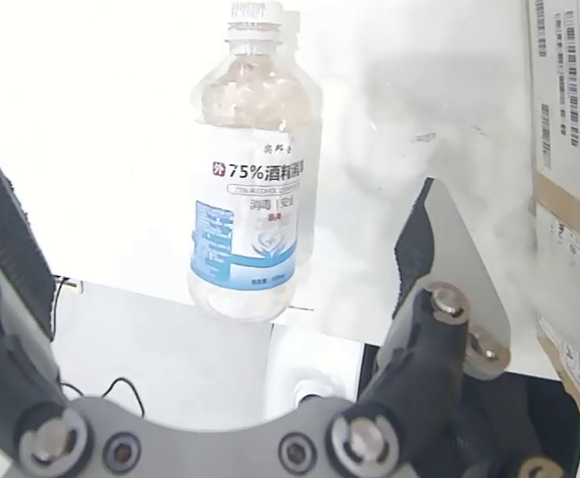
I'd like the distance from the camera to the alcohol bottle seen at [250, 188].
About 21.1cm
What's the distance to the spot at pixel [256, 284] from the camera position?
About 23.4cm
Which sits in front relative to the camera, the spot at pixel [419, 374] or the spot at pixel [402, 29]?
The spot at pixel [419, 374]
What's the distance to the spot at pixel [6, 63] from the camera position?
About 26.3cm
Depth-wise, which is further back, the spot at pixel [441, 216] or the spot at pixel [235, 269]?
The spot at pixel [235, 269]
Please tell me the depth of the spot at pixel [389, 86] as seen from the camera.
About 24.2cm
